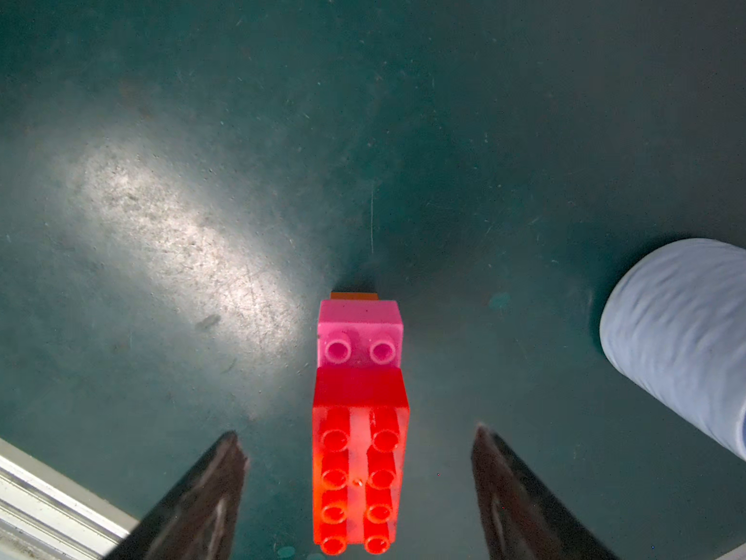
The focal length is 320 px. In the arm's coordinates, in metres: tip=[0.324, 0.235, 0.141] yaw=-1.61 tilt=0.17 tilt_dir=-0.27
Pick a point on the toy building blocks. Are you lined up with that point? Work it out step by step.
Toy building blocks: at (360, 434)
Going straight down, the gripper lands at: (346, 413)
Offset right in the image ≈ 0.005 m
Offset up in the image ≈ -0.008 m
Image right, in the arm's axes = (cos(yaw), sin(yaw)) = (cos(-1.61), sin(-1.61)) = (-0.039, -0.999)
Image up, in the arm's axes = (-sin(yaw), cos(yaw)) = (0.999, -0.039)
Move = offset right · image right + offset up · image up = 0.005 · (-0.039, -0.999) + (-0.008) · (0.999, -0.039) = (-0.008, -0.005) m
Target = tip + move = (0.324, 0.235) + (-0.008, -0.005) = (0.316, 0.230) m
Distance to move = √((-0.008)² + (-0.005)²) = 0.009 m
Lined up (within 0.02 m)? 0.009 < 0.02, so yes
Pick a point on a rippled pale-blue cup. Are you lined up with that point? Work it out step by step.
Rippled pale-blue cup: at (700, 344)
Going straight down, the gripper lands at: (346, 413)
Offset right in the image ≈ 0.198 m
Offset up in the image ≈ -0.011 m, ignoring height (the point only appears above the landing spot because of the viewpoint)
Image right, in the arm's axes = (cos(yaw), sin(yaw)) = (cos(-1.61), sin(-1.61)) = (-0.039, -0.999)
Image up, in the arm's axes = (-sin(yaw), cos(yaw)) = (0.999, -0.039)
Move = offset right · image right + offset up · image up = 0.198 · (-0.039, -0.999) + (-0.011) · (0.999, -0.039) = (-0.019, -0.197) m
Target = tip + move = (0.324, 0.235) + (-0.019, -0.197) = (0.305, 0.038) m
Distance to move = √((-0.019)² + (-0.197)²) = 0.198 m
Lined up (within 0.02 m)? 0.198 ≥ 0.02, so no
